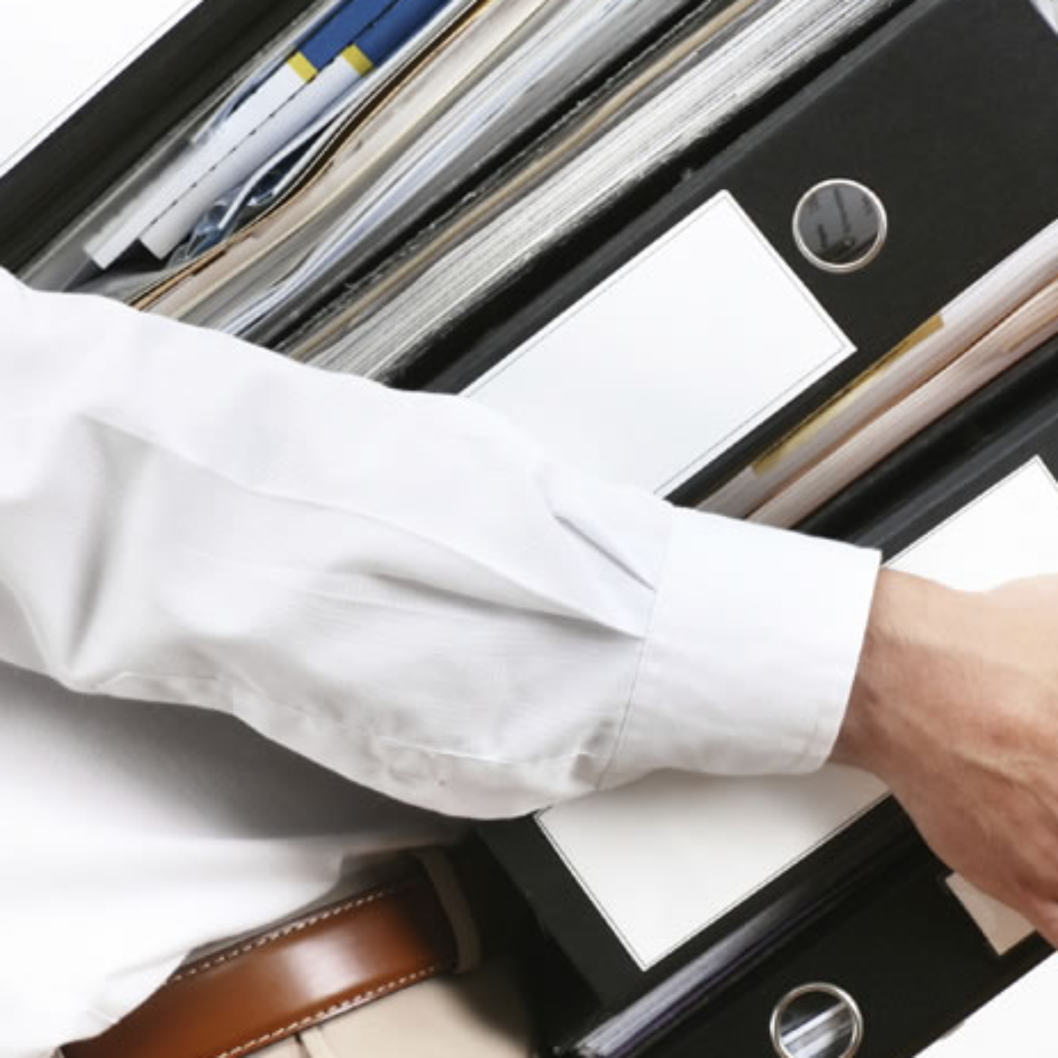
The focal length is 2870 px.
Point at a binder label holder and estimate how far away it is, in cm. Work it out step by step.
Pixel: (682, 330)
Edges: (522, 426), (805, 289)
Size in pixels = sqrt((805 - 522)**2 + (426 - 289)**2) = 314 px
Real size ~ 9.0 cm
Distance from the camera = focal length * real size / size in pixels = 2870 * 9.0 / 314 = 82.3 cm
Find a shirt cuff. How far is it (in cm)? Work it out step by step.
Pixel: (746, 652)
Edges: (615, 784), (814, 538)
Size in pixels = sqrt((814 - 615)**2 + (784 - 538)**2) = 316 px
Real size ~ 8.6 cm
Distance from the camera = focal length * real size / size in pixels = 2870 * 8.6 / 316 = 78.1 cm
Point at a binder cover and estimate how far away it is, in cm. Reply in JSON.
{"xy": [864, 119], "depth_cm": 80.3}
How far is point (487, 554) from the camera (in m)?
0.76
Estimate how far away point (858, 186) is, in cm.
80.6
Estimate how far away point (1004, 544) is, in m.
0.82
